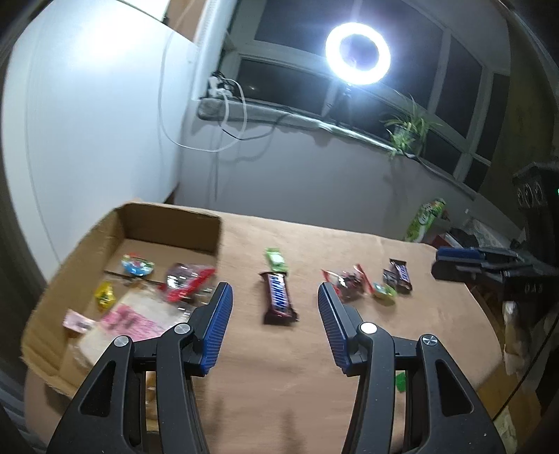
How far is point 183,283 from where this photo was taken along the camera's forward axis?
0.185 m

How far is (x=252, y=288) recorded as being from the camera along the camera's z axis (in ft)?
0.896

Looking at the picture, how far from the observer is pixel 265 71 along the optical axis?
1146 millimetres

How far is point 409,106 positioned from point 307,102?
2.674 feet

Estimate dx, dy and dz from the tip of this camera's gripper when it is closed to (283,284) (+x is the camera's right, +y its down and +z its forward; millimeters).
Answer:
(11, 32, 138)

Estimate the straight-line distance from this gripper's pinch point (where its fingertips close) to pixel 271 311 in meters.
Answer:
0.123

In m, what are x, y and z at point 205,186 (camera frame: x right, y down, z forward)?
(-0.264, -0.173, 0.785)

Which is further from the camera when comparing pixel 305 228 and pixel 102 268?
pixel 305 228

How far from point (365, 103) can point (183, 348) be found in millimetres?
1646

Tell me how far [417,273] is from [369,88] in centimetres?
138.8

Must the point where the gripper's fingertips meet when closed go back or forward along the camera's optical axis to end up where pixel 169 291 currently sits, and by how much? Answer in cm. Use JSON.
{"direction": "forward", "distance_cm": 4.6}

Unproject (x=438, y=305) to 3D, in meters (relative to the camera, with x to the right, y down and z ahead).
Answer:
(0.323, 0.146, 0.314)

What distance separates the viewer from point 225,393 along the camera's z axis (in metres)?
0.153

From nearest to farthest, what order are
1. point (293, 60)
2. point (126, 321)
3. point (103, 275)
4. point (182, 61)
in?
point (126, 321) < point (103, 275) < point (182, 61) < point (293, 60)

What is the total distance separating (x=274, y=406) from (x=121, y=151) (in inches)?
18.09

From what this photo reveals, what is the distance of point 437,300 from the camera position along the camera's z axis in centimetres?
32.7

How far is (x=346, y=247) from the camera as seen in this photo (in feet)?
1.344

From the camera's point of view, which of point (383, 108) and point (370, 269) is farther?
point (383, 108)

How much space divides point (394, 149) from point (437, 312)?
62.1cm

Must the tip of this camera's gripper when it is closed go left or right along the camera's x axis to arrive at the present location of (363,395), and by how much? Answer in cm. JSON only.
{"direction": "right", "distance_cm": 2.5}

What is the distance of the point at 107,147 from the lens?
26.2 cm

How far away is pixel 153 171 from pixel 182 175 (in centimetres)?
26.6

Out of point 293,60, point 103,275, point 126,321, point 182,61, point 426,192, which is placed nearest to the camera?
point 126,321

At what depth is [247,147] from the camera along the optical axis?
2.356 ft

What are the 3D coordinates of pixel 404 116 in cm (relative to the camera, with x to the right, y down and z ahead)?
(98.8, -87.7, 124.8)

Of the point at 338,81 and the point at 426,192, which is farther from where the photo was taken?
the point at 338,81

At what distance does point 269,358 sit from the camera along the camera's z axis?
196 millimetres
